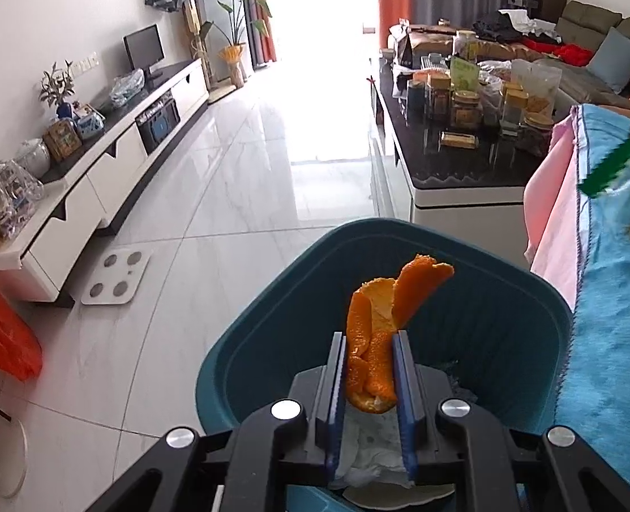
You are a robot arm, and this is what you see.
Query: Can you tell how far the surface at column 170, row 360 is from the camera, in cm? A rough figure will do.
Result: Approx. 96 centimetres
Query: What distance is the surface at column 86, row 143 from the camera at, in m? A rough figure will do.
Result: Approx. 1.31 metres
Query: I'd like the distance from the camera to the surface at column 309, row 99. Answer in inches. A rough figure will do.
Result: Approx. 93 inches
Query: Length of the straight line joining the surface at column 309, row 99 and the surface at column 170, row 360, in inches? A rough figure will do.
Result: Approx. 81 inches
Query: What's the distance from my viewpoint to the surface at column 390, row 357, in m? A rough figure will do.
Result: Approx. 0.12 metres
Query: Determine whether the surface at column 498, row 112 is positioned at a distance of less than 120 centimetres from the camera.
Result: Yes
